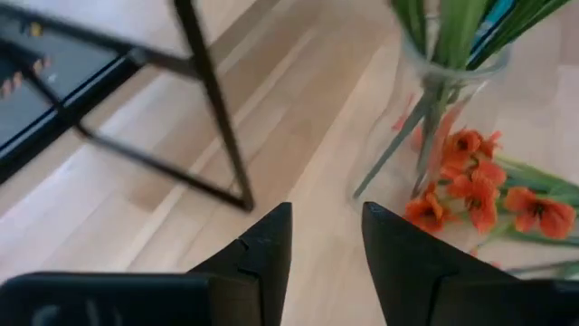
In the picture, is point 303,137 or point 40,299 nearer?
point 40,299

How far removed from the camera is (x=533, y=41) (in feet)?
1.17

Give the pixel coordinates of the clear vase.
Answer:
[449,100]

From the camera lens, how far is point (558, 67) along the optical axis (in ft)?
1.08

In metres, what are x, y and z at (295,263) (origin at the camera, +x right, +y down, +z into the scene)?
(0.002, 0.075, 0.222)

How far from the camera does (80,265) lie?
0.23 m

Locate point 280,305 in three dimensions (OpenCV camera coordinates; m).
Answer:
(-0.004, 0.040, 0.084)

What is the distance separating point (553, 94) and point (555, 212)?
0.653 ft

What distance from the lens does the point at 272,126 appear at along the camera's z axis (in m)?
0.30

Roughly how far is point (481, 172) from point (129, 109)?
336mm

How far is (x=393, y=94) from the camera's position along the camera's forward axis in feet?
1.04

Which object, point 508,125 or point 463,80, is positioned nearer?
point 463,80

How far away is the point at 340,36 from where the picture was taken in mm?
376

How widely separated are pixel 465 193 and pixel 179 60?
0.19 meters

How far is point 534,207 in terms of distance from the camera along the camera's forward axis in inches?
7.44

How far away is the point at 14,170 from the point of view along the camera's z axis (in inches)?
10.86

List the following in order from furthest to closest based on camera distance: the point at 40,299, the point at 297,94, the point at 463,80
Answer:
the point at 297,94
the point at 463,80
the point at 40,299

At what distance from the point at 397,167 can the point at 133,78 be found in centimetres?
31.4
